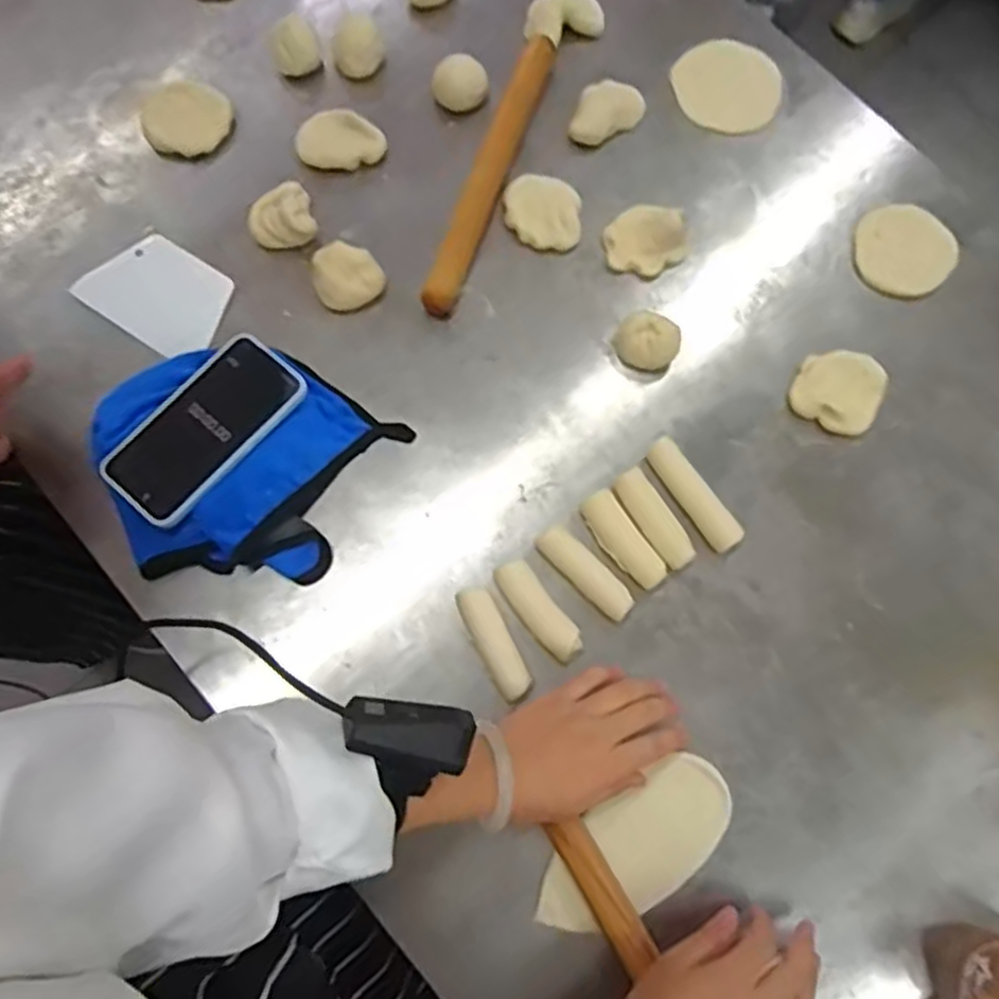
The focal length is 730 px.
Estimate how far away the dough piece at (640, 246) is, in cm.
64.2
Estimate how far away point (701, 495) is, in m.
0.581
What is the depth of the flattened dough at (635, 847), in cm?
52.6
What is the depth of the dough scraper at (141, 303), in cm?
61.7
